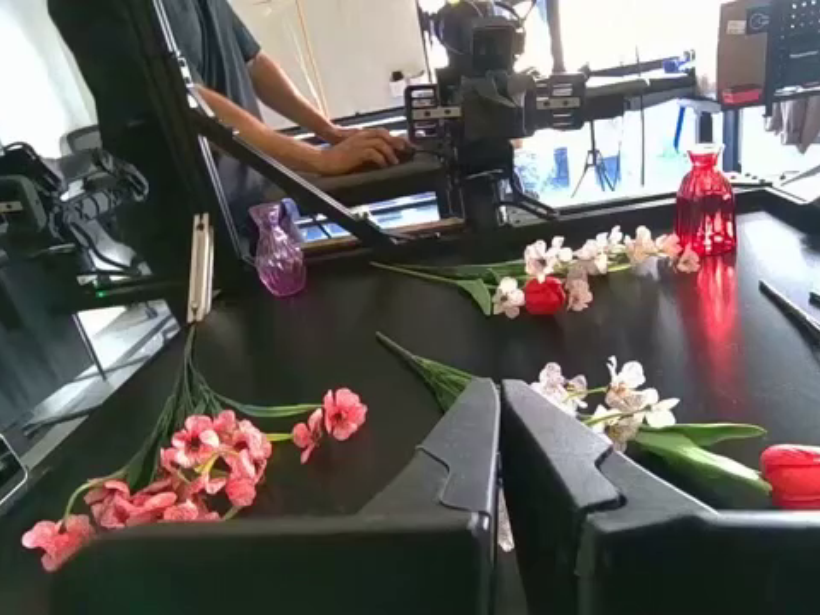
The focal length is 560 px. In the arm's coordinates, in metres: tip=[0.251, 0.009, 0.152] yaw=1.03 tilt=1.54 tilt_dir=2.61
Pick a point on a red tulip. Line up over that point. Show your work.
Red tulip: pixel (817, 477)
Spot straight below the gripper: below the image
Error right in the image ≈ 0.139 m
Error up in the image ≈ 0.113 m
Image right, in the arm's axes = (cos(yaw), sin(yaw)) = (cos(1.03), sin(1.03)) = (0.515, 0.857)
Image up, in the arm's axes = (-sin(yaw), cos(yaw)) = (-0.857, 0.515)
Move = error right · image right + error up · image up = 0.139 · (0.515, 0.857) + 0.113 · (-0.857, 0.515) = (-0.025, 0.177) m
Goal = tip + move = (0.251, 0.009) + (-0.025, 0.177) = (0.226, 0.186) m
Length of the move = √((-0.025)² + 0.177²) = 0.179 m
Lined up already (within 0.02 m)? 0.179 ≥ 0.02, so no
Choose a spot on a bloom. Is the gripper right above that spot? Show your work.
Bloom: pixel (344, 409)
Spot straight below the gripper: below the image
Error right in the image ≈ -0.109 m
Error up in the image ≈ 0.232 m
Image right, in the arm's axes = (cos(yaw), sin(yaw)) = (cos(1.03), sin(1.03)) = (0.515, 0.857)
Image up, in the arm's axes = (-sin(yaw), cos(yaw)) = (-0.857, 0.515)
Move = error right · image right + error up · image up = -0.109 · (0.515, 0.857) + 0.232 · (-0.857, 0.515) = (-0.255, 0.026) m
Goal = tip + move = (0.251, 0.009) + (-0.255, 0.026) = (-0.004, 0.035) m
Length of the move = √((-0.255)² + 0.026²) = 0.256 m
Lined up (within 0.02 m)? 0.256 ≥ 0.02, so no
